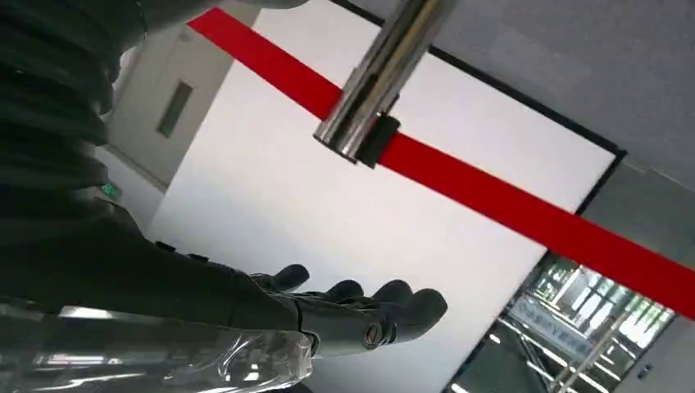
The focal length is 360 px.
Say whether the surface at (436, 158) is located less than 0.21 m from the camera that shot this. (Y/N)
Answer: N
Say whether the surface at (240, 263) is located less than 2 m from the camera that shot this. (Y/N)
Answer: N
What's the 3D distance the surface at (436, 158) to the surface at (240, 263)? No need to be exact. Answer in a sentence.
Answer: My estimate is 3.2 m.
